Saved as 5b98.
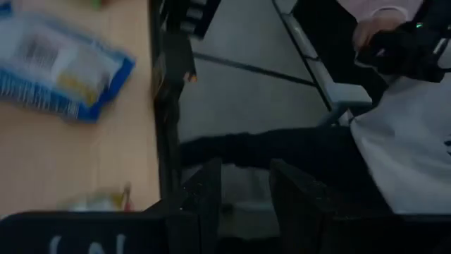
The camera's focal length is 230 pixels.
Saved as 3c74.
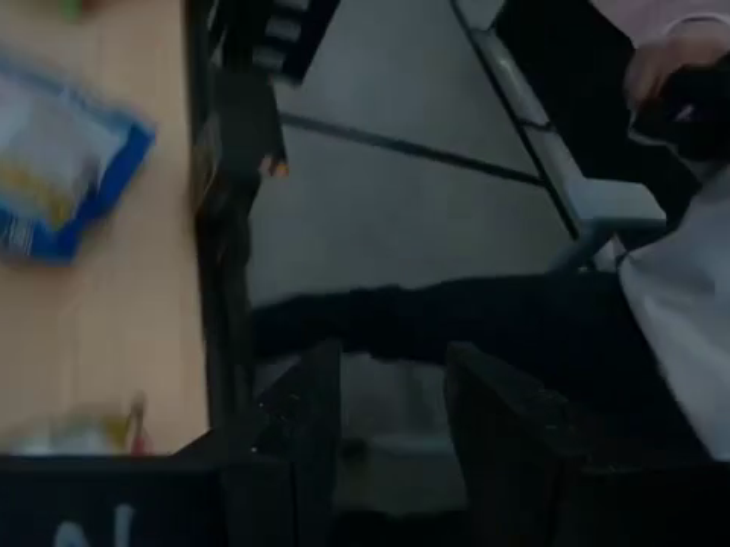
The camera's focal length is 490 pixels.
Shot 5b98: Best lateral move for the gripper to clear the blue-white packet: right.
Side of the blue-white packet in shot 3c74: left.
